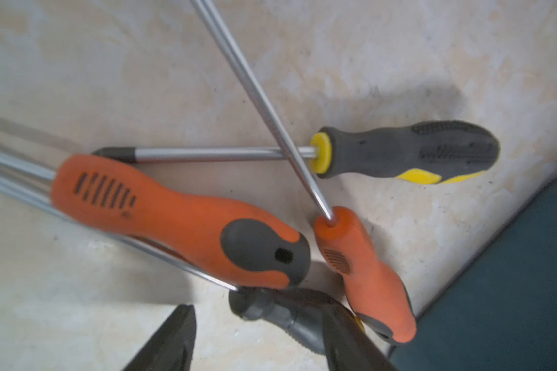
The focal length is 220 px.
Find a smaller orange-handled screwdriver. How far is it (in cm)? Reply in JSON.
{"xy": [369, 274], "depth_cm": 9.7}
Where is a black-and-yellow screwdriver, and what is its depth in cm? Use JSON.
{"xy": [406, 152], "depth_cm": 8.0}
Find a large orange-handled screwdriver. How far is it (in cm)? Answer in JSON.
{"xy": [175, 223], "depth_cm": 6.3}
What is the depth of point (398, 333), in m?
0.11
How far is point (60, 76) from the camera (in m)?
0.06
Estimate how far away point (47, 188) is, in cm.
6.7
